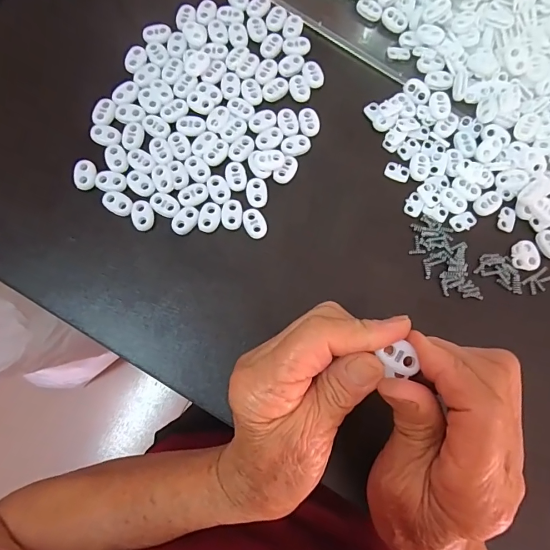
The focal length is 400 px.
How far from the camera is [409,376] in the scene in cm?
19.2

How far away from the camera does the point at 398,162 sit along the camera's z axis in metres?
0.313

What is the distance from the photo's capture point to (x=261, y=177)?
0.304 m

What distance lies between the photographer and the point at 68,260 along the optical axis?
0.287 metres

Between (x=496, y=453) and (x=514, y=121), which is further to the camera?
(x=514, y=121)

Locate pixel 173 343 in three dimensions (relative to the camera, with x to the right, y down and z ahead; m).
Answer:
(-0.070, 0.047, 0.277)

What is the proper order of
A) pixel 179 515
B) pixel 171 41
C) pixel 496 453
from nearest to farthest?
1. pixel 496 453
2. pixel 179 515
3. pixel 171 41

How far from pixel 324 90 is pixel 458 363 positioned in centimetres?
23.7

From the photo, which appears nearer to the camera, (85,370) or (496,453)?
(496,453)

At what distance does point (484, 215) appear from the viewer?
304mm

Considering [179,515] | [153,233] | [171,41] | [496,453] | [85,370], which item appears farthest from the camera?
[85,370]

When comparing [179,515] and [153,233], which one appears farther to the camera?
[153,233]

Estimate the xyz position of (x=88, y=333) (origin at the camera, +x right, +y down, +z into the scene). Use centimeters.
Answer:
(-12.8, 4.0, 27.6)

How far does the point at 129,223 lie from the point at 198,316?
0.086 m

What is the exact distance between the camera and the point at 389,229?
0.304 metres

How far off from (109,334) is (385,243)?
0.686 feet

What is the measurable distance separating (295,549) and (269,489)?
0.116m

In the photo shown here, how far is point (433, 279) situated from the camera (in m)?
0.294

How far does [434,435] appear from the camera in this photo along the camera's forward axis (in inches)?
7.25

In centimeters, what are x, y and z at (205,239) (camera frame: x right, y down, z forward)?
(-5.0, -2.6, 29.3)

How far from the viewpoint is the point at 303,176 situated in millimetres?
308

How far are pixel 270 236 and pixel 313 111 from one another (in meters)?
0.106

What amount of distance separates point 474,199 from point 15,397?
1710 millimetres
